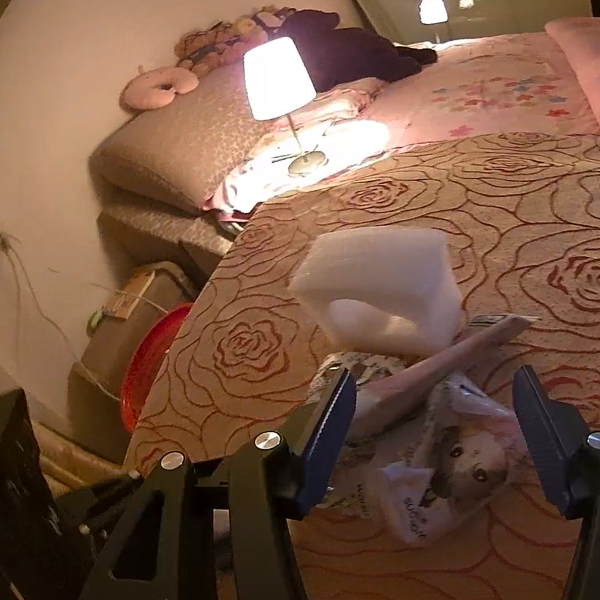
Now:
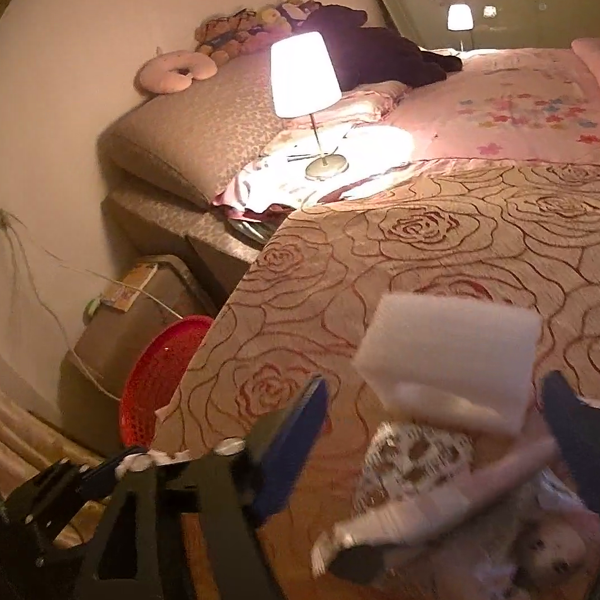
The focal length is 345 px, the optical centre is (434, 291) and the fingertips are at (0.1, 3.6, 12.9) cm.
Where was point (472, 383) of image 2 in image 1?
[386, 290]
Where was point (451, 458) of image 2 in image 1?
[384, 376]
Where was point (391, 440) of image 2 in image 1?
[333, 366]
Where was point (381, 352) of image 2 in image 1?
[311, 275]
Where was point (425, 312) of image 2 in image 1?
[347, 240]
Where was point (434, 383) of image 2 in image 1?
[358, 297]
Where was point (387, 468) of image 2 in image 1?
[328, 389]
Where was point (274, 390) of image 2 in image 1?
[245, 341]
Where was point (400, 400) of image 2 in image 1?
[338, 326]
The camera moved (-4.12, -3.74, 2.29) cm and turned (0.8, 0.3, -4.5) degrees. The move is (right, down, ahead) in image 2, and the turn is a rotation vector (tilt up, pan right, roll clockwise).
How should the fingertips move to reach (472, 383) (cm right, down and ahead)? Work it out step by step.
Match in image 1: (386, 290)
Lens distortion: small
With the camera's turn undone = (386, 290) rotated by (-0.8, -0.3, 4.5) degrees = (384, 291)
Disparity in y = 291 - 383 = -92 px
Pixels from centre = 291 - 291 = 0 px
Depth = (focal length × move down - pixels from centre × move ahead) / disparity = (345 × (-3.74) - 0 × 2.29) / (-92) = (-1290.3 - 0) / (-92) = -1290.3 / (-92) = 14.0 cm
Right of the camera ≈ 1.6 cm
Down from the camera ≈ 3.9 cm
From the fingertips = (right, down, depth) - fingertips = (1.6, 3.9, 14.0) - (0.1, 3.6, 12.9) = (1.5, 0.3, 1.1) cm
Between the fingers? maybe
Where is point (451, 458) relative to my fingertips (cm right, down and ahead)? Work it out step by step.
Match in image 1: (384, 376)
Lens distortion: too large to triangulate
Depth by eye ≈ 16.3 cm
Right of the camera ≈ 0.9 cm
Down from the camera ≈ 8.6 cm
From the fingertips = (right, down, depth) - fingertips = (0.9, 8.6, 16.3) - (0.1, 3.6, 12.9) = (0.8, 5.0, 3.4) cm
Between the fingers? no
